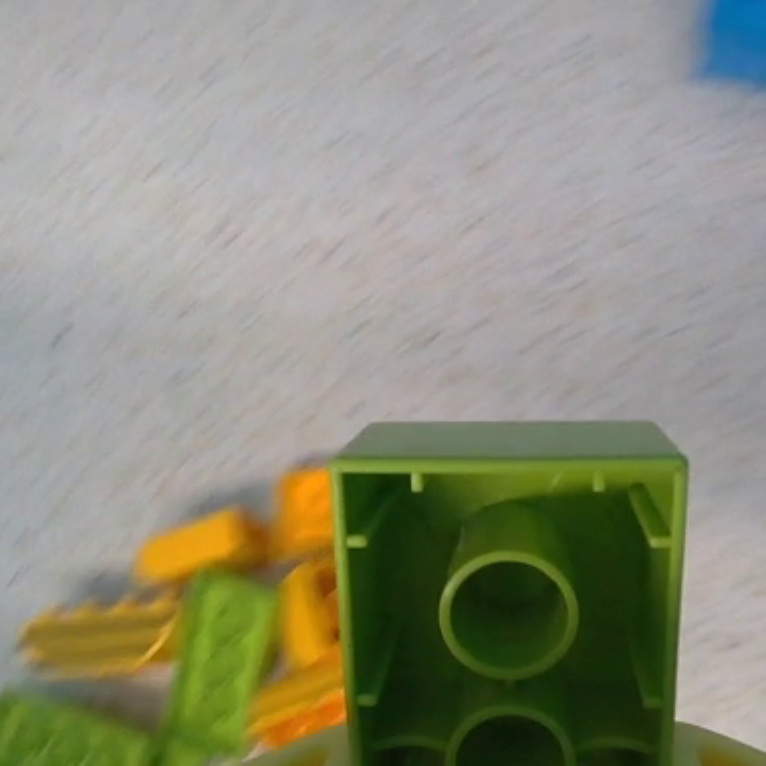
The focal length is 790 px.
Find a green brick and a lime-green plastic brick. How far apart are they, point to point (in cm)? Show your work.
Green brick: at (452, 738), depth ≈ 7.4 cm
Lime-green plastic brick: at (67, 754), depth ≈ 27.7 cm
Gap in the image plane ≈ 16.7 cm
Depth gap = 27.7 - 7.4 = 20.3 cm
Total distance = √(gap in the image plane² + depth gap²) = √(16.7² + 20.3²) = 26.3 cm
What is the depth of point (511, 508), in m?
0.080
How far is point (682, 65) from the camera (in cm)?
31.8
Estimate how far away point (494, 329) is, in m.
0.307
